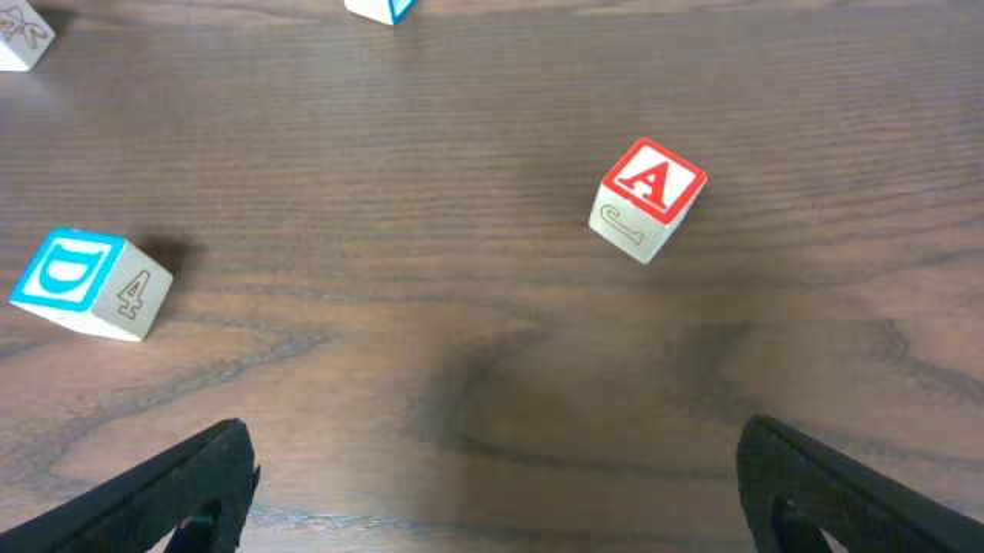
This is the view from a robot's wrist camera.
1. How much does the wrist need to advance for the fingertips to be even with the block near (94, 284)?
A. 136 mm B. 79 mm C. 234 mm D. 46 mm
B. 79 mm
2. to reach the block near (94, 284) do the jaws go right?
A. Yes B. No
B. No
